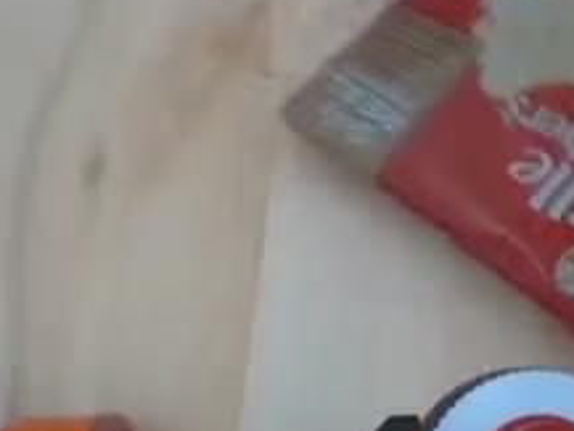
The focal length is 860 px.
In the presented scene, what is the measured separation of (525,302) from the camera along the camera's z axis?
0.654 ft

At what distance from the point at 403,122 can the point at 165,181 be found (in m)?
0.06

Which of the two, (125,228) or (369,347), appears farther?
(125,228)

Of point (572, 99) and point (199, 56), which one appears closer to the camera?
point (572, 99)

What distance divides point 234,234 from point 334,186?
1.08 inches

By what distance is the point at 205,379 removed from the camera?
8.16 inches

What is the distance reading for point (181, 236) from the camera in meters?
0.22

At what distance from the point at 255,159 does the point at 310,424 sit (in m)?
0.07

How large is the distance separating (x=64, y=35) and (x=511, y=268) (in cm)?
13.8

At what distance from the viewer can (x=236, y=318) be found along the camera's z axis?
8.32 inches

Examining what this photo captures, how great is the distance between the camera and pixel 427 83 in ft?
0.68

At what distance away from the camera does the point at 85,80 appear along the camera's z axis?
0.24 metres

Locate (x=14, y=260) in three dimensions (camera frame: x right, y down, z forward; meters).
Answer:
(-0.065, 0.012, 0.228)

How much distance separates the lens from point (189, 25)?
0.24 meters

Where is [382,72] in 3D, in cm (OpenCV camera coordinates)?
(2.4, -3.4, 21.1)

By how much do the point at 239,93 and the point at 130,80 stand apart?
29 mm

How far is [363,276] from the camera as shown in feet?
0.69

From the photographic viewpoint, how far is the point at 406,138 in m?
0.20

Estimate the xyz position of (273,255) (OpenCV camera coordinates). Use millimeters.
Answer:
(-3, 10, 216)

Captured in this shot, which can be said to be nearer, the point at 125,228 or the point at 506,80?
the point at 506,80
